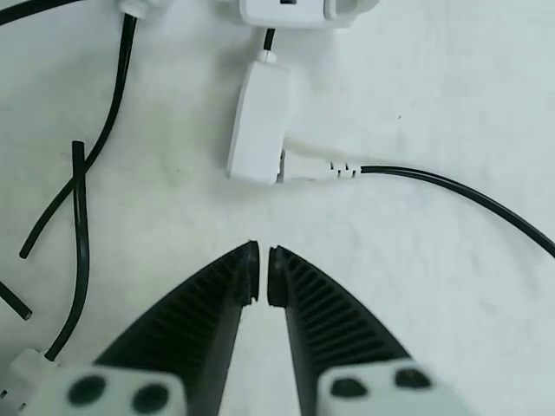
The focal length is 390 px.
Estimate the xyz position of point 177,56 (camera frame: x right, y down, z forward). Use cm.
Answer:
(-4.4, -6.8, 18.4)

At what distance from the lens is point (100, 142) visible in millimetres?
194

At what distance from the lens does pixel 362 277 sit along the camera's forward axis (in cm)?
20.4

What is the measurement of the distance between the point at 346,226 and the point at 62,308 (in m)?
0.162

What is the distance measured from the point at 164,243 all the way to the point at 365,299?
11.0 centimetres

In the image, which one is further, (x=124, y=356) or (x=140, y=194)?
(x=140, y=194)

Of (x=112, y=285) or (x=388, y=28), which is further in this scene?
(x=112, y=285)

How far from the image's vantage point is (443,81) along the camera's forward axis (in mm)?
179

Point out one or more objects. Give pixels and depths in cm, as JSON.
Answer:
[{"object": "plug", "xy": [310, 165], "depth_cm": 17.0}]

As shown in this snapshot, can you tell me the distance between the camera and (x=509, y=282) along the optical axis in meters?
0.199

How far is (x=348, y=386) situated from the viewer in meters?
0.076

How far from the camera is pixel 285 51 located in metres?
0.180

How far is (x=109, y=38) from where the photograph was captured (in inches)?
7.22

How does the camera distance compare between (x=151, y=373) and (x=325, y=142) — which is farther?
(x=325, y=142)

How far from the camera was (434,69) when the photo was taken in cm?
17.8

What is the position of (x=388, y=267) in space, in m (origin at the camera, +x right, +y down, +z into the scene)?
(0.060, 0.034, 0.202)

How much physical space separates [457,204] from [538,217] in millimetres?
39

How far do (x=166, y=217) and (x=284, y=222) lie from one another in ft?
0.199
